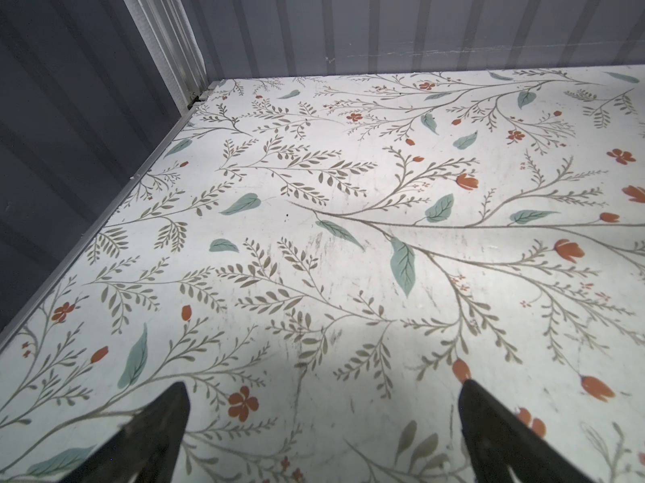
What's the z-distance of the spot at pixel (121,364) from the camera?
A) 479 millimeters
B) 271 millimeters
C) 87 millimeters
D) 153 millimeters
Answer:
D) 153 millimeters
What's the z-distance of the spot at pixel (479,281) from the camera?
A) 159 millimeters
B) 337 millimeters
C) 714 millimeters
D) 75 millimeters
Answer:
A) 159 millimeters
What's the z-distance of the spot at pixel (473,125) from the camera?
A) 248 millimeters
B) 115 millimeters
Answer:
A) 248 millimeters
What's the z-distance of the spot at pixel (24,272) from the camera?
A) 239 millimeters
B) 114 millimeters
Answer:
A) 239 millimeters
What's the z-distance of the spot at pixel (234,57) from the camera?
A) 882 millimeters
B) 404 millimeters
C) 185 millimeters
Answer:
B) 404 millimeters
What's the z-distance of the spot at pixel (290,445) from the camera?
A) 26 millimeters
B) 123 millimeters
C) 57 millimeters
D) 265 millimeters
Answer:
B) 123 millimeters
